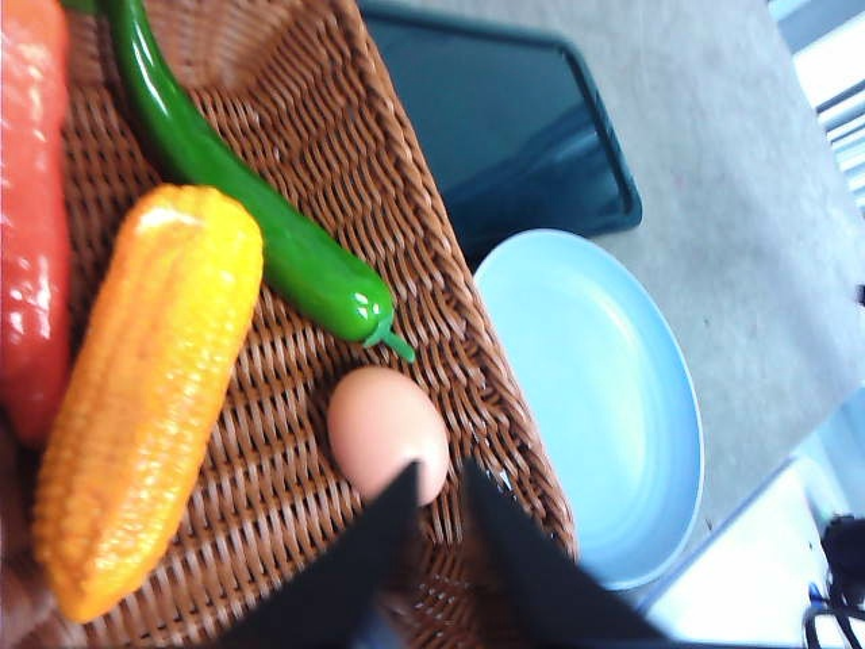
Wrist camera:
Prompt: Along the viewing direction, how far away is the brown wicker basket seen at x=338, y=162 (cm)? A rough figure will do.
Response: 28 cm

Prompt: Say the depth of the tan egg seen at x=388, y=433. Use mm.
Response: 231 mm

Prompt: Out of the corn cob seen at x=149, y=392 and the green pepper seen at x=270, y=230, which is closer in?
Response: the corn cob

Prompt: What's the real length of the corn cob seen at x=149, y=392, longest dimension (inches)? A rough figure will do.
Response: 5 in

